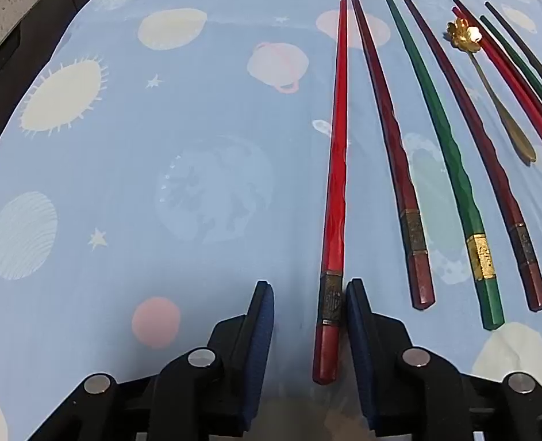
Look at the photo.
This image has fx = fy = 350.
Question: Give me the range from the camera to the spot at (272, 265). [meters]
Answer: 0.13 meters

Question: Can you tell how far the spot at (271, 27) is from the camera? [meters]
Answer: 0.20 meters

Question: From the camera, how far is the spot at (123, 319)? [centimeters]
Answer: 13 centimeters

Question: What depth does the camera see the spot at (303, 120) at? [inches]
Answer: 6 inches

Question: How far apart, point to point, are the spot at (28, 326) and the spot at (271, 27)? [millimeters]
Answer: 214 millimeters

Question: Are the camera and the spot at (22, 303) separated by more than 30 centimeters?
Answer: nope

